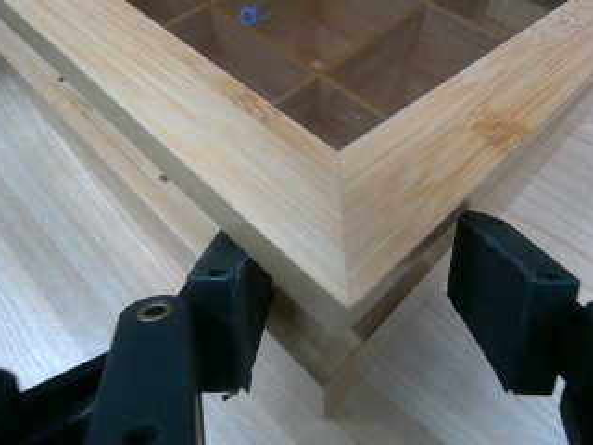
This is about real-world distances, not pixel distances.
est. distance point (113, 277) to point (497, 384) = 177 mm
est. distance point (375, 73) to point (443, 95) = 97 mm
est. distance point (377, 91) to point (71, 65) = 135 mm
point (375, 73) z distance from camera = 185 mm
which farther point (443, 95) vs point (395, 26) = point (395, 26)
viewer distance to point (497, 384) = 159 mm
